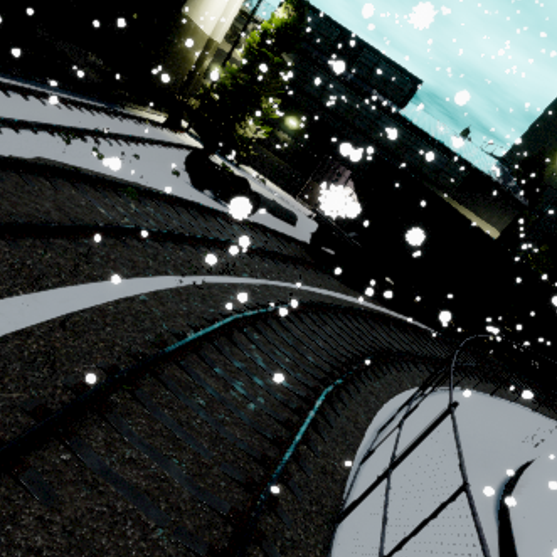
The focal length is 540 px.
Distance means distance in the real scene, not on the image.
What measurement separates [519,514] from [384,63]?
3402 cm

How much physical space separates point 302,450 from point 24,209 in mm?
5926

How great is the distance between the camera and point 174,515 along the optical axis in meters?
4.78

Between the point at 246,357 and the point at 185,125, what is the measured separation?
30.2 m

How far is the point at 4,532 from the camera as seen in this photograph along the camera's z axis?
350cm

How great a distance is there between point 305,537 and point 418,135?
3397cm

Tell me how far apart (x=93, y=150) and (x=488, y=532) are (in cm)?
1292

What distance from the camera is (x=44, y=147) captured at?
12.5 meters

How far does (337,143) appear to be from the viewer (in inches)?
1471

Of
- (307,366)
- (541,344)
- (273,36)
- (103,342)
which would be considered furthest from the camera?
(273,36)

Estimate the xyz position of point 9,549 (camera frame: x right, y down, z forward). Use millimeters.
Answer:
(-1926, 1937, 3423)

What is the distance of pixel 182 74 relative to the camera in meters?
33.2

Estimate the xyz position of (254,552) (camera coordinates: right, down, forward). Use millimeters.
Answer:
(-239, 2702, 5026)

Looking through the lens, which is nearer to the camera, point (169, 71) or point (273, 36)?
point (169, 71)

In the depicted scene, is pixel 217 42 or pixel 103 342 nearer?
pixel 103 342

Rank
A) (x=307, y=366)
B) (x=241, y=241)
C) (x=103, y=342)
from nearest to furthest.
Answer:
(x=103, y=342)
(x=241, y=241)
(x=307, y=366)

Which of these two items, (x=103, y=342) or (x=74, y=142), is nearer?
(x=103, y=342)

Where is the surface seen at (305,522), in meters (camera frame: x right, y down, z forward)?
(0.30, 2.89, 6.15)

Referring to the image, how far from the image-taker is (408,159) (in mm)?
37244

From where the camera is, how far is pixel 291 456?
7006 mm

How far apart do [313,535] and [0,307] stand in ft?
15.1

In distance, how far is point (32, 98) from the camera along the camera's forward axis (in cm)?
1597

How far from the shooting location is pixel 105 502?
4.38 m
